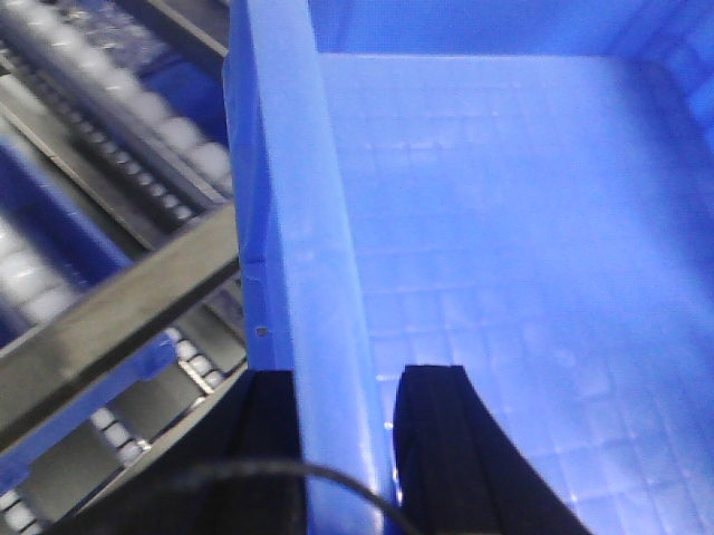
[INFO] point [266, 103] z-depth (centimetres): 14.3
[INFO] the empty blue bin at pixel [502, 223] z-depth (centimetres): 31.0
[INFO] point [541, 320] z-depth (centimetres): 29.1
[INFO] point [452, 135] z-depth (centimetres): 32.9
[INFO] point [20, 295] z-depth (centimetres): 40.8
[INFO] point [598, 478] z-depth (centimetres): 26.4
